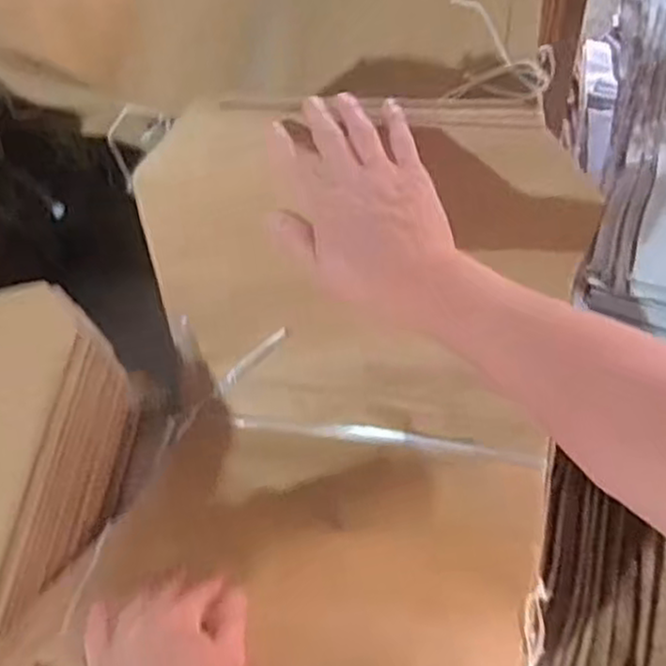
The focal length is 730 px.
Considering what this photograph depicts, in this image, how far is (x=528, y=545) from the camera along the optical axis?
57.5cm

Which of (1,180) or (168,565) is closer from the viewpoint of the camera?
(168,565)

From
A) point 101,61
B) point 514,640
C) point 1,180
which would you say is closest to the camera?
point 514,640

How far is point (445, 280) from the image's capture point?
45.0 cm

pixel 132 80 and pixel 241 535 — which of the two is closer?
pixel 241 535

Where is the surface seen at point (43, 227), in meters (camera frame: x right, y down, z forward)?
(-0.414, -0.148, 1.068)

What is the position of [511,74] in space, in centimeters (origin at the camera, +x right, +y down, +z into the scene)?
(16.7, -23.9, 69.5)

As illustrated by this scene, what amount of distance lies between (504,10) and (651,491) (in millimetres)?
527

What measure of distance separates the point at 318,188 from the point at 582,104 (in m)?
0.73

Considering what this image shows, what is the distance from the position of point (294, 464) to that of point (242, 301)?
0.523ft

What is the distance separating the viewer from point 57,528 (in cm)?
59.6

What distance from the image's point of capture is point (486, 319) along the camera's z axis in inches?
16.75

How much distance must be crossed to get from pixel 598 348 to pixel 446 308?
0.333ft

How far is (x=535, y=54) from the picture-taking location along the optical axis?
0.68 m

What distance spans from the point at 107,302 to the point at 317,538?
2.714 feet

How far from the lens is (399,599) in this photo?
54.6 cm

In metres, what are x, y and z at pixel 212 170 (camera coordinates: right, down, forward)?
(-0.095, -0.127, 0.588)

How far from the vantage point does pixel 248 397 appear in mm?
719

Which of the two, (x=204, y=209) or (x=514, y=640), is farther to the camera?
(x=204, y=209)

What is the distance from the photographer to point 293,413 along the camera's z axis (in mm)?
718

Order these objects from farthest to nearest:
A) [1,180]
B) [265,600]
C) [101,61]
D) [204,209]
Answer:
[1,180]
[101,61]
[204,209]
[265,600]

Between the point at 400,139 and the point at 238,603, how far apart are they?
346 millimetres

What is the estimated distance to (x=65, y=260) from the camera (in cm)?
125.3
